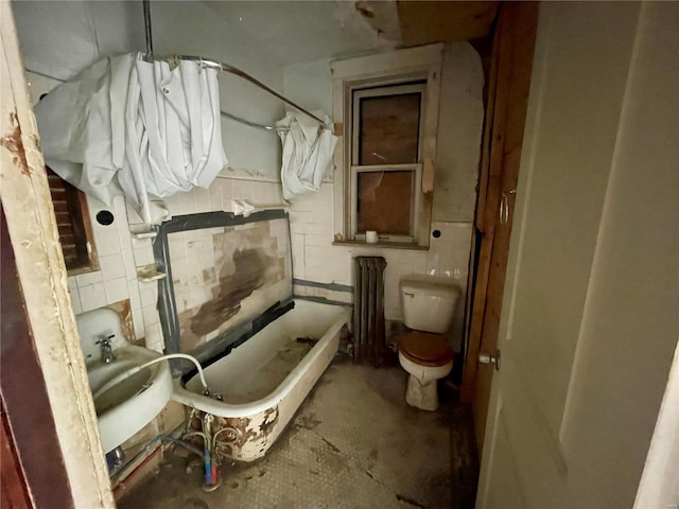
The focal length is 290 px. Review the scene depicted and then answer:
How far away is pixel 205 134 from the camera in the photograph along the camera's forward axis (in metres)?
1.22

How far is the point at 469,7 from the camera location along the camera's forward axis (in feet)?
4.87

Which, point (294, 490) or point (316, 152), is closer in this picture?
point (294, 490)

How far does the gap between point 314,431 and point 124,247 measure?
148 centimetres

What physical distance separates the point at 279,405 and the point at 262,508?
44 centimetres

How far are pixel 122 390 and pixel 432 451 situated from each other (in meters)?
1.62

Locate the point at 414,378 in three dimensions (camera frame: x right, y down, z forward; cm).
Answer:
(52, 85, 197)

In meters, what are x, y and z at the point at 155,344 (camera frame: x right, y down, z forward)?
(-1.00, 0.49, 1.56)

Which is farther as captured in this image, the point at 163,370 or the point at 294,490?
the point at 294,490

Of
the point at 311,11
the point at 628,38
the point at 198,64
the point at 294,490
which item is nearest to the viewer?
the point at 628,38

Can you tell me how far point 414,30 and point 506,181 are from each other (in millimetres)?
1166

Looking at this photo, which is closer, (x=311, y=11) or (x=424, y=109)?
(x=311, y=11)

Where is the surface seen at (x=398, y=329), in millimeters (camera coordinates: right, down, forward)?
(515, 655, 2496)

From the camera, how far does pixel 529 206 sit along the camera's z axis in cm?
78

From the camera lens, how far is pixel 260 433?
1.52 metres

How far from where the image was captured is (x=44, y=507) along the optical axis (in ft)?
1.35

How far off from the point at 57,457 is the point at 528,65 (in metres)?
1.75

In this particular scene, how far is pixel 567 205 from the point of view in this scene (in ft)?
1.83

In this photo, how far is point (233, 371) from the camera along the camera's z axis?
1.97 m

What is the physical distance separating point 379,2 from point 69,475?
2.14 meters

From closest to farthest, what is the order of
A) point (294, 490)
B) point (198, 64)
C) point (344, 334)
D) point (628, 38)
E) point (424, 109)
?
point (628, 38) → point (198, 64) → point (294, 490) → point (424, 109) → point (344, 334)

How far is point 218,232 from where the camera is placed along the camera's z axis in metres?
1.90

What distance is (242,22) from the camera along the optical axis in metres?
1.84
